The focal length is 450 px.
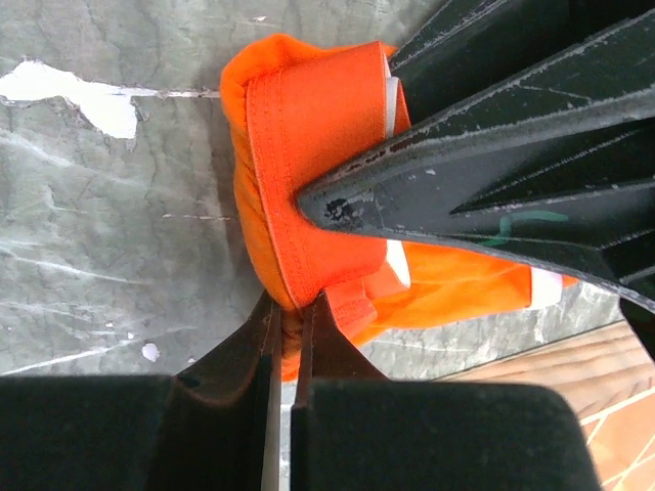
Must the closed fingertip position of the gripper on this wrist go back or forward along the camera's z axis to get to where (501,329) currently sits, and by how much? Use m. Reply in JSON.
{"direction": "forward", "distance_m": 0.102}

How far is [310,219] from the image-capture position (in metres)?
0.11

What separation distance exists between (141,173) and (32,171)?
25 mm

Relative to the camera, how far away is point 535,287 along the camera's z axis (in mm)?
178

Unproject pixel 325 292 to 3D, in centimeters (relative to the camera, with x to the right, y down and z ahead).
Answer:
(-0.1, 1.3, 12.6)

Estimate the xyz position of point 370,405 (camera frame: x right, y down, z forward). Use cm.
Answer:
(0.3, 1.2, 3.2)

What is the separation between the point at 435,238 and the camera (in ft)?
0.37

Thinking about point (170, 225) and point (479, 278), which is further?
point (479, 278)

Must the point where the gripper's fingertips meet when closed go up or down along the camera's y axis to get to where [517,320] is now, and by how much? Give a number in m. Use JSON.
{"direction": "down", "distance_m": 0.024}

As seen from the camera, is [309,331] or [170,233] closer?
[309,331]

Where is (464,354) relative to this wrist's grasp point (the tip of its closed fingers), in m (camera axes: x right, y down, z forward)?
(0.085, 0.041, 0.095)

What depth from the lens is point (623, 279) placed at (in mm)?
117

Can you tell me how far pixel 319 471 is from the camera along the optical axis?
2.9 centimetres

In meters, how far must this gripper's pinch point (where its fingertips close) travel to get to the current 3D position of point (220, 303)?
0.03

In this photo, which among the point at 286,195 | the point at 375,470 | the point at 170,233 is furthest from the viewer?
the point at 170,233

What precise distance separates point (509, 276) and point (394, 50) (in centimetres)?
9.2

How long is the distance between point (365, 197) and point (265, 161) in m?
0.03

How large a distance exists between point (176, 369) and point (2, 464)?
13.4 centimetres

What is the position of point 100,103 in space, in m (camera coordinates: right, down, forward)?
(-0.054, -0.034, 0.104)

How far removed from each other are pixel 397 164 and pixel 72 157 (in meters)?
0.08

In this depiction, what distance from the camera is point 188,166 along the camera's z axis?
0.12 m

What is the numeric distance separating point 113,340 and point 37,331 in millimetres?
21

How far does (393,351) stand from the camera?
0.694 feet

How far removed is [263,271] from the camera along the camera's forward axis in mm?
121

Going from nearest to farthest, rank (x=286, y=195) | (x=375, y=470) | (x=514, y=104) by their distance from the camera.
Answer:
(x=375, y=470)
(x=514, y=104)
(x=286, y=195)

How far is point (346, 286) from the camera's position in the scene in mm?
128

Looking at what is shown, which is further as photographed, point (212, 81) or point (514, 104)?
point (212, 81)
